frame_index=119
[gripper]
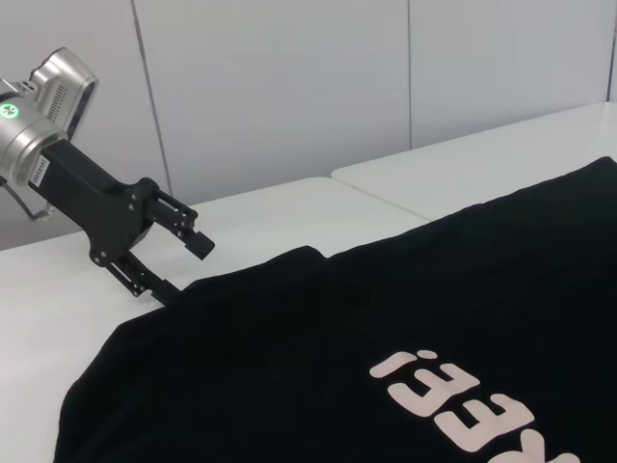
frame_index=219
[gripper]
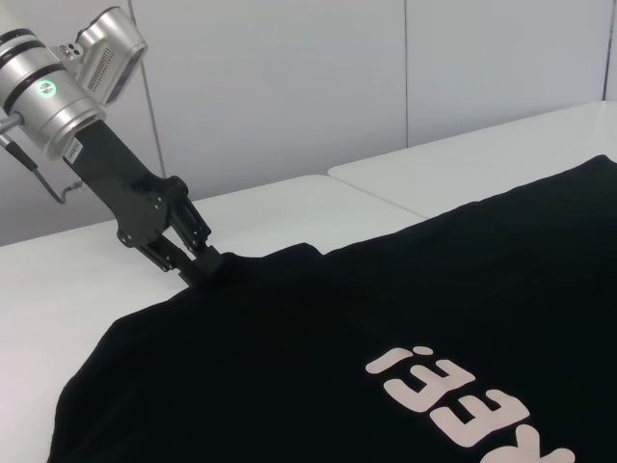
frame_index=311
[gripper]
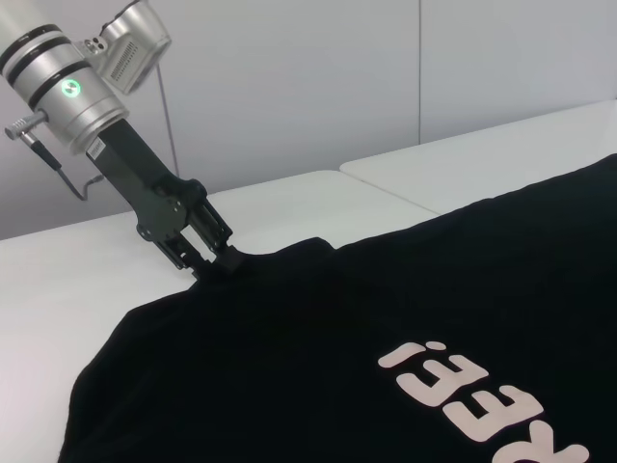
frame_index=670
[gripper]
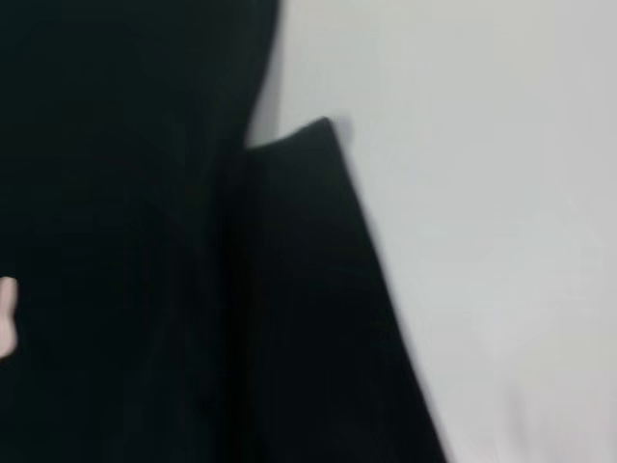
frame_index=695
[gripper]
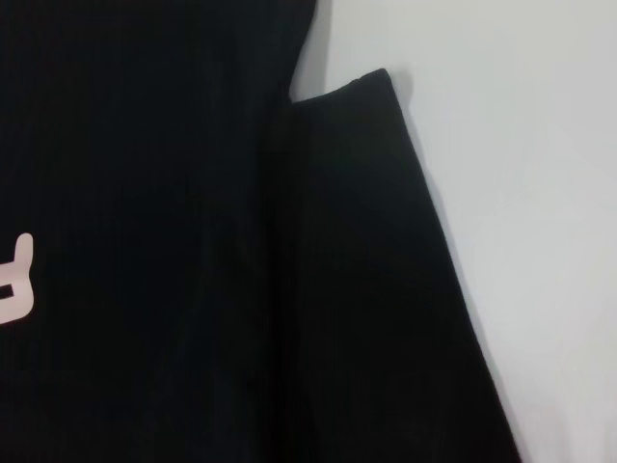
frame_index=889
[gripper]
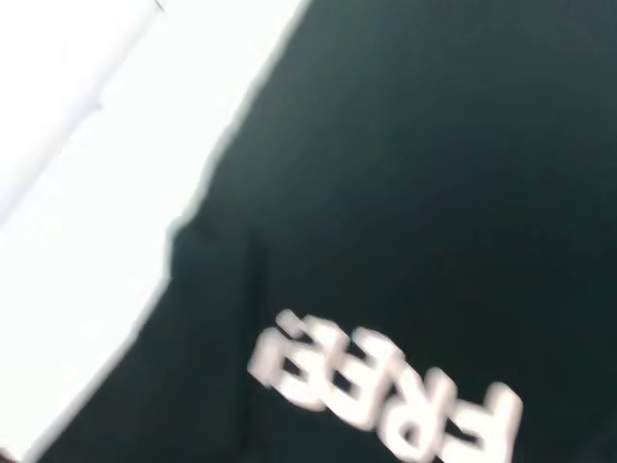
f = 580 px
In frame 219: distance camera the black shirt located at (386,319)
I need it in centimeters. 44.8 centimetres.
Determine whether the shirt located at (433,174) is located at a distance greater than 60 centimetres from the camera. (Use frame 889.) No.
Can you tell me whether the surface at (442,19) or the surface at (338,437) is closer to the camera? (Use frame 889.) The surface at (338,437).
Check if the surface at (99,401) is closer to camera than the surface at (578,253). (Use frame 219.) Yes.
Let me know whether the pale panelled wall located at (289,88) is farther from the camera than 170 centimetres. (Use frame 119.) No.
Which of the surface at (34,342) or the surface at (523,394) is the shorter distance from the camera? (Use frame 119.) The surface at (523,394).
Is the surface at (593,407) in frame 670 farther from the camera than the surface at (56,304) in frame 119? No.
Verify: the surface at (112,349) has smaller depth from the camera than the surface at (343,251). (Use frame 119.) Yes.
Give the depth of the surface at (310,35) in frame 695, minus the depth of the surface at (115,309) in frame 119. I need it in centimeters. -23.9 centimetres.
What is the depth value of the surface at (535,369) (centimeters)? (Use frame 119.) 38.2 centimetres.
